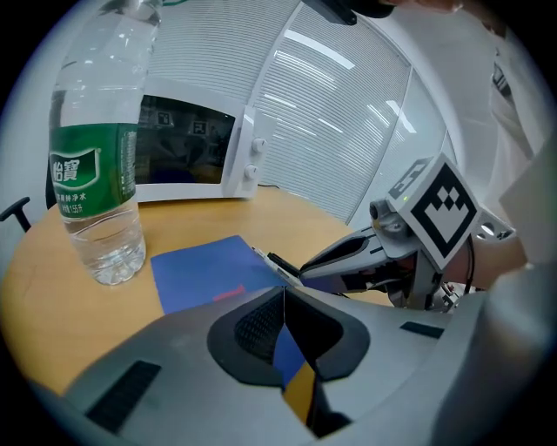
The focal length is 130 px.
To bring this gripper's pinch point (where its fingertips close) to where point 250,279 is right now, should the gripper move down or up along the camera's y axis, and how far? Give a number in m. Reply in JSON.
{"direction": "down", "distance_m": 0.026}

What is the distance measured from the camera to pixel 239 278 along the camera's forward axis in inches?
6.67

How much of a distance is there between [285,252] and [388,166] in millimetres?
1341

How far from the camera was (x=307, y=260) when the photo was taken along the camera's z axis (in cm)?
25.9

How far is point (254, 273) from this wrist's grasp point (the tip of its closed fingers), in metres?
0.090

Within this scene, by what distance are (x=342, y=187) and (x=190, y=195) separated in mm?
1031

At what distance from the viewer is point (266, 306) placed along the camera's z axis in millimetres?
77

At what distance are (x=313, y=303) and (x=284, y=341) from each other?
0.290ft

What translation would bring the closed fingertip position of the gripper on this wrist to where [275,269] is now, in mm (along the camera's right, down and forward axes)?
(-16, 22, 94)

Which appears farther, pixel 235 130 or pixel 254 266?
pixel 235 130

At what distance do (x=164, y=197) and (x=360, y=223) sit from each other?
1.458 meters

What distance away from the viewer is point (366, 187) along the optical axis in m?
1.028

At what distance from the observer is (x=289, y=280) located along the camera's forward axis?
0.193 metres

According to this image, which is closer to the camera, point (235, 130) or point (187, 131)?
point (187, 131)

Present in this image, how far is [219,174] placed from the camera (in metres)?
0.298

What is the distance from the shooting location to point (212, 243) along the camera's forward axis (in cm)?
20.5

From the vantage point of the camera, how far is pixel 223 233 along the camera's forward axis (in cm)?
24.1

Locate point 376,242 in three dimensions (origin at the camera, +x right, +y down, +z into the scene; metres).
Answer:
(0.098, 0.020, 0.117)

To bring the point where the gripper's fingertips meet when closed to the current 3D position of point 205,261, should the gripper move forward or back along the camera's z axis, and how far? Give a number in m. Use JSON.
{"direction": "forward", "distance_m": 0.060}

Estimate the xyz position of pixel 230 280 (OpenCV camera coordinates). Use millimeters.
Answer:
(-67, 77, 160)

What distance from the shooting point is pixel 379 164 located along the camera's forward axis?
93.4 centimetres

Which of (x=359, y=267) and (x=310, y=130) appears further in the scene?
(x=310, y=130)

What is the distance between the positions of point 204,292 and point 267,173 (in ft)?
2.622

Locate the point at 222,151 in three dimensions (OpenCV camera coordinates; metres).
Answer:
(-0.136, -0.167, 0.270)

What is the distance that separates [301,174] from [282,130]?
315 millimetres

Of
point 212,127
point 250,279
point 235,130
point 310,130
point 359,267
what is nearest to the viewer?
point 359,267

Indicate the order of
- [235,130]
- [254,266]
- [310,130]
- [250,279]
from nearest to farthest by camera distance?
[250,279]
[254,266]
[235,130]
[310,130]
